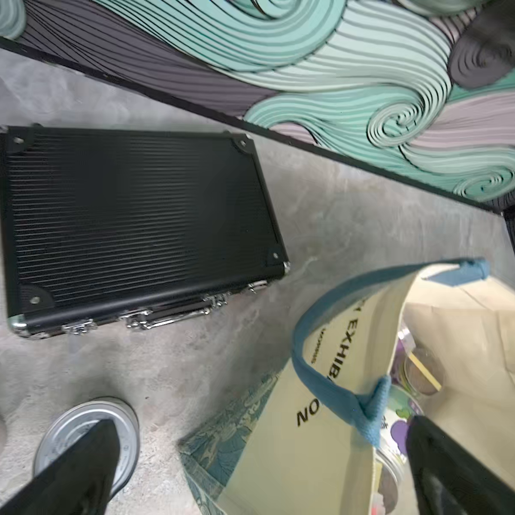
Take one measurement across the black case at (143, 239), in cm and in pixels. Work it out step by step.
Actual size: about 22.1 cm
Edge pixels: (135, 131), (151, 327)
Apparent size = sqrt((151 - 135)^2 + (327 - 131)^2) = 197 px
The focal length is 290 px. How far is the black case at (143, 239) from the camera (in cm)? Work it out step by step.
Depth = focal length * actual size / apparent size = 290 * 22.1 / 197 = 32.5 cm
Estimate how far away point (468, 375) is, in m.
0.33
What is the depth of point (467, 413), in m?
0.34
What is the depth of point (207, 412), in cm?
34.4
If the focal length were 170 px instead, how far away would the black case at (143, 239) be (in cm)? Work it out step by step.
Depth = focal length * actual size / apparent size = 170 * 22.1 / 197 = 19.1 cm
